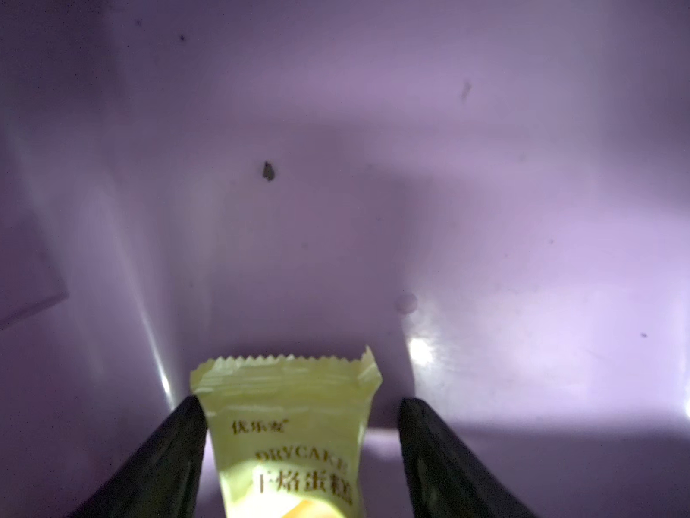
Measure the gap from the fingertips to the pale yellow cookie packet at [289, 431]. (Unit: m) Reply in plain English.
Right now, the pale yellow cookie packet at [289, 431] is 0.013m from the gripper tips.

